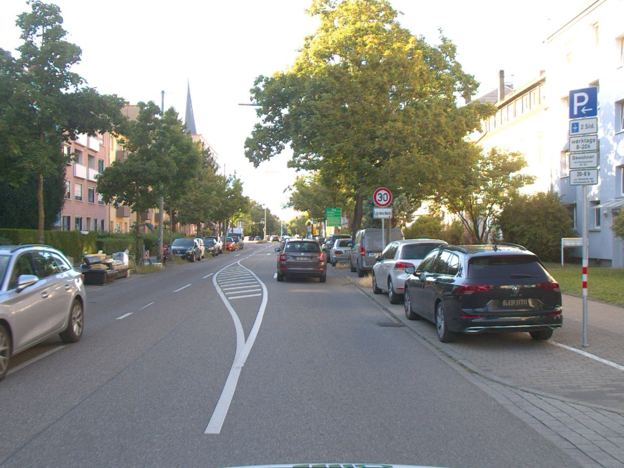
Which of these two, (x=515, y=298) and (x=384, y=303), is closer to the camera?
(x=515, y=298)

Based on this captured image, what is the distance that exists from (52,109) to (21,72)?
1.85 meters

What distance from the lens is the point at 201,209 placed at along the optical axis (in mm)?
49166

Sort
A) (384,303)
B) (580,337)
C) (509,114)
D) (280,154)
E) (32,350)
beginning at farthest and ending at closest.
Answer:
(509,114), (280,154), (384,303), (580,337), (32,350)

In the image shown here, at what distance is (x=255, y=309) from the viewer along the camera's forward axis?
1335cm

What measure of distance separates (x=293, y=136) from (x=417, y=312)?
15034mm

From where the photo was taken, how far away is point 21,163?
15859mm

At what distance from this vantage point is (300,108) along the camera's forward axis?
26.2m

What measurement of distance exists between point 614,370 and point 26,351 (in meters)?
6.99

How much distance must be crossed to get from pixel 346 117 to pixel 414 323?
11247 mm

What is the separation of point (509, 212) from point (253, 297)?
20807mm

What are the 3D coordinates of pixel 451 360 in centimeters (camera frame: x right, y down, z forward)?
(182, 157, 822)

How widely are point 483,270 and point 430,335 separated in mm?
1720

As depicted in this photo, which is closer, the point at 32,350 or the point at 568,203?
the point at 32,350

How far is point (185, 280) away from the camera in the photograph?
891 inches

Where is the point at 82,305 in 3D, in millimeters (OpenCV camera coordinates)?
(-3554, 1059, 9726)

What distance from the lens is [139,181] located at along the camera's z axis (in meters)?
29.1

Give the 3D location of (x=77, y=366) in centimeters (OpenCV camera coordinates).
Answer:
(-282, 152, 757)

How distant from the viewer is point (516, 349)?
29.5 ft

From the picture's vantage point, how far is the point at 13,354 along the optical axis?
720cm

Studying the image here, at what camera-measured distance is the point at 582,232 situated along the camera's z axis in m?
31.8

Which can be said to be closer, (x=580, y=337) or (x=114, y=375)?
(x=114, y=375)

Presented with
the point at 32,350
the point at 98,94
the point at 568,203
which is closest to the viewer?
the point at 32,350
